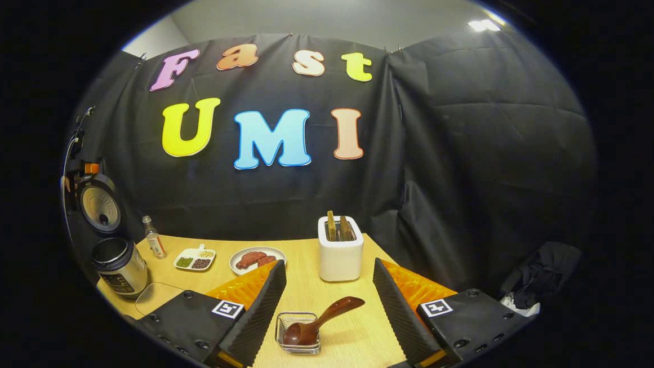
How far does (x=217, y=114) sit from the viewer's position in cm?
72.6

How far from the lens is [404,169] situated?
3.308 ft

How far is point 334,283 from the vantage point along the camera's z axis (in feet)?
1.53

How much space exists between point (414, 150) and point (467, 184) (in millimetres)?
385

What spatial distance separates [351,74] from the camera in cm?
97.7

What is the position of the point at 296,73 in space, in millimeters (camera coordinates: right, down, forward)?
(-181, -728, 858)

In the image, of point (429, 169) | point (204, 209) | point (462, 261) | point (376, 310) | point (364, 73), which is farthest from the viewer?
point (364, 73)

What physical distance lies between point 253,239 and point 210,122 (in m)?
0.71

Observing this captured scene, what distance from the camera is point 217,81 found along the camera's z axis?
692mm

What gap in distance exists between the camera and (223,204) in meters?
0.79

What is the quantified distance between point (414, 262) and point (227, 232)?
39.45 inches

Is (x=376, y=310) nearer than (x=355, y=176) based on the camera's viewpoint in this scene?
Yes

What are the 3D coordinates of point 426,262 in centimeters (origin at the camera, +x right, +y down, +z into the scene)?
(50.1, 44.4, 73.1)

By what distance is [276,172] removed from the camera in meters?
0.87

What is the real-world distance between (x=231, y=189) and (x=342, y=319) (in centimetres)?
77.6

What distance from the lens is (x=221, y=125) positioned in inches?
29.29

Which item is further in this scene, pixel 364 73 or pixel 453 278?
pixel 364 73

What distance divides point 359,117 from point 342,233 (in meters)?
0.81

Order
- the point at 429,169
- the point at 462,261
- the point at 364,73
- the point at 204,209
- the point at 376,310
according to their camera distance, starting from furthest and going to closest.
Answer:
1. the point at 364,73
2. the point at 429,169
3. the point at 204,209
4. the point at 462,261
5. the point at 376,310

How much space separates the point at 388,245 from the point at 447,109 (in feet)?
2.97

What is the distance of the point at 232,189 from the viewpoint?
0.80 meters

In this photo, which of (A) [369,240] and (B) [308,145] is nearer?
(A) [369,240]

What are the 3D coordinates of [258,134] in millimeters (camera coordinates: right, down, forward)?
(-338, -275, 819)
